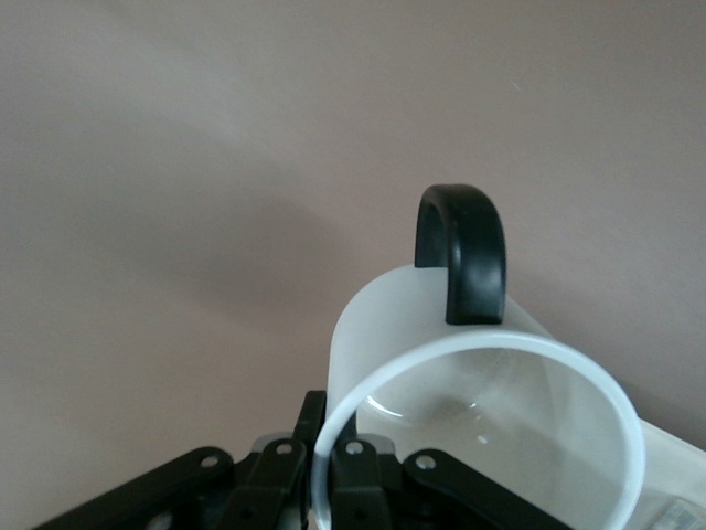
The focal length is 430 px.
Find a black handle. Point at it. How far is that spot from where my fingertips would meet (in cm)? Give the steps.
Where the fingertips would meet: pixel (329, 431), depth ≈ 16.4 cm
Black handle: pixel (461, 252), depth ≈ 11.8 cm
Ahead = object depth - fingertip depth = 11.8 - 16.4 = -4.6 cm
Right of the fingertips ≈ 3.9 cm
Down from the fingertips ≈ -6.7 cm
Straight-line distance = √(ahead² + right² + down²) = √((-4.6)² + 3.9² + (-6.7)²) = 9.0 cm
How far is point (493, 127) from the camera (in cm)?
33.9
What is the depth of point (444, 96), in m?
0.34
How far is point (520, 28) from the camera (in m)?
0.33
